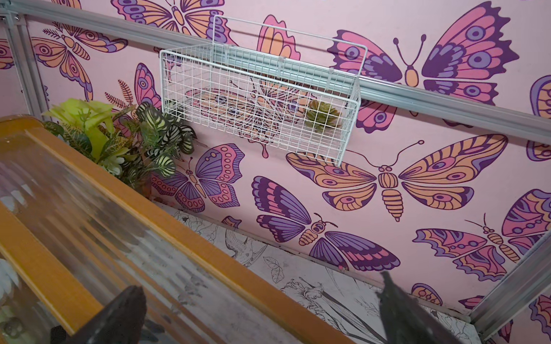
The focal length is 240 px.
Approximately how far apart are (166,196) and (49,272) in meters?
0.533

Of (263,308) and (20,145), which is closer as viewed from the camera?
(263,308)

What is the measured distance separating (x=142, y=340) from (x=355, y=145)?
17.77 inches

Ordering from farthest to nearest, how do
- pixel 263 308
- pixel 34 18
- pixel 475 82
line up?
pixel 34 18 > pixel 475 82 > pixel 263 308

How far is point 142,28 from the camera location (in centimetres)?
44.6

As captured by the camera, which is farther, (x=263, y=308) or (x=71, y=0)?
(x=71, y=0)

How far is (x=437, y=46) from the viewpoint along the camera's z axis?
15.67 inches

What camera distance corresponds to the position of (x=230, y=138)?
0.559m

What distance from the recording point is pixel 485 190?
0.484 meters

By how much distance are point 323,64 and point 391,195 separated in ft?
0.953

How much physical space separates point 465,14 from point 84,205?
0.551 m

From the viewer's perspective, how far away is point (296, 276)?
569mm

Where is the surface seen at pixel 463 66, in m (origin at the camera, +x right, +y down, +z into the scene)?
(0.299, -0.158, 0.403)

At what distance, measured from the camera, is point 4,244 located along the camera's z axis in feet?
0.584

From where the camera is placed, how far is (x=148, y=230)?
8.84 inches

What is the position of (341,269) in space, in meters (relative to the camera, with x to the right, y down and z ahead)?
(0.165, 0.229, 0.641)

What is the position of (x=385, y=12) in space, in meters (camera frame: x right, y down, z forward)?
(0.175, -0.239, 0.392)

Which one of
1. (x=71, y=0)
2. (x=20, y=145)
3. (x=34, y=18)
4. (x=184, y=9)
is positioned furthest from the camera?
(x=34, y=18)

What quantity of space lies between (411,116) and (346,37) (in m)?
0.179

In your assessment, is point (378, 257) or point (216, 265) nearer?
point (216, 265)

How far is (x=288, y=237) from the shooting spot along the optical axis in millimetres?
645

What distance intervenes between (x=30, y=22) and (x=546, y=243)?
118.5cm

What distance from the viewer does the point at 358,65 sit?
43.6cm
